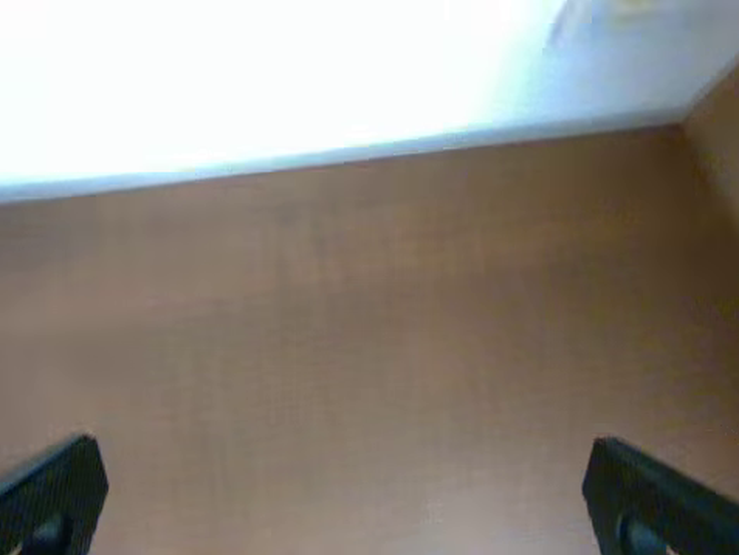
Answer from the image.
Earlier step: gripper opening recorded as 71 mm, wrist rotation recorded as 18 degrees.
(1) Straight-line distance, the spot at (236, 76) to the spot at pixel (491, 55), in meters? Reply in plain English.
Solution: approx 0.229m
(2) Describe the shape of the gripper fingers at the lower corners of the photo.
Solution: They are wedge-shaped, with blunt tips angled in towards the middle.
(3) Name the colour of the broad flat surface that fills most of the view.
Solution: Brown.
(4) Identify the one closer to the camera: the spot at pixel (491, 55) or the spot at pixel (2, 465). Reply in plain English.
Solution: The spot at pixel (2, 465), I think.
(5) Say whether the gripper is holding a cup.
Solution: No, it isn't.
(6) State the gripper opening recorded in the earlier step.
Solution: 71 mm.
